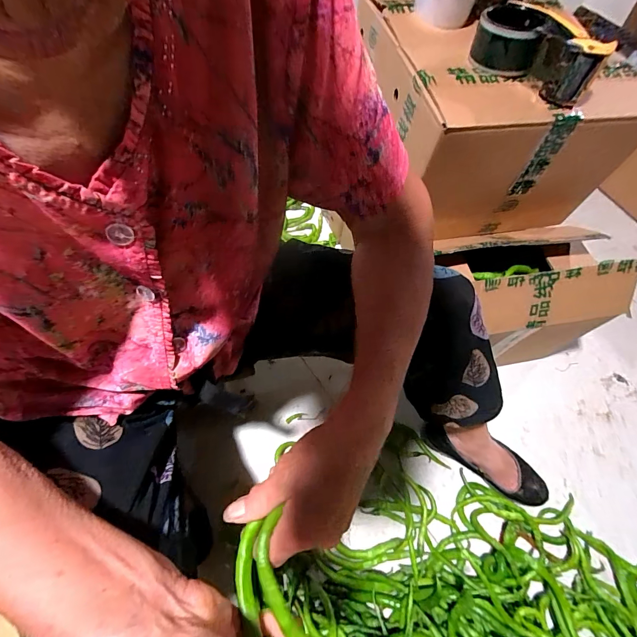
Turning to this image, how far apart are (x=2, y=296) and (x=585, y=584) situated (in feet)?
2.91

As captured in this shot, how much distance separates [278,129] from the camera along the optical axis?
247mm

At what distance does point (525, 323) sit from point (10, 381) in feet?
2.26

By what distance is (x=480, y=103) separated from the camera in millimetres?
521

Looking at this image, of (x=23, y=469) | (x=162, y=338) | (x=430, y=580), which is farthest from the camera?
(x=430, y=580)

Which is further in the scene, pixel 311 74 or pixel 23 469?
pixel 23 469

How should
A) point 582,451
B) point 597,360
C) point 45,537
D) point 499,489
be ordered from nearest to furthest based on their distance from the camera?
1. point 45,537
2. point 499,489
3. point 582,451
4. point 597,360

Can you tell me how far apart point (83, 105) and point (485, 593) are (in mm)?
770

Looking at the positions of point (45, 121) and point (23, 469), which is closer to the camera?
point (45, 121)

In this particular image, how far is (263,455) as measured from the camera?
26.61 inches

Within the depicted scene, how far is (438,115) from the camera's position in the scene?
0.44m

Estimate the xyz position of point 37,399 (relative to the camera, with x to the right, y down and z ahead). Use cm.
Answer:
(-27.9, 7.9, 35.0)

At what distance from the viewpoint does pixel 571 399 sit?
783mm

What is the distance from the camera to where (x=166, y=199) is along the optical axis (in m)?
0.23

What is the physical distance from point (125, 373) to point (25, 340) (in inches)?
3.28

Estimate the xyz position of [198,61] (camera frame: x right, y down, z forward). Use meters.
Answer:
(-0.068, -0.146, 0.192)

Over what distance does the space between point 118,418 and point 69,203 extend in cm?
25.7

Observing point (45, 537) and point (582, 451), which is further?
point (582, 451)

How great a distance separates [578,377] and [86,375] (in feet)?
3.12

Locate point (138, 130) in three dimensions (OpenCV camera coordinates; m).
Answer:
(-0.101, -0.106, 0.191)

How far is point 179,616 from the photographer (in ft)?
0.70

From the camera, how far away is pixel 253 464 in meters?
0.67

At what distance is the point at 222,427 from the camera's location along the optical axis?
77.6 cm
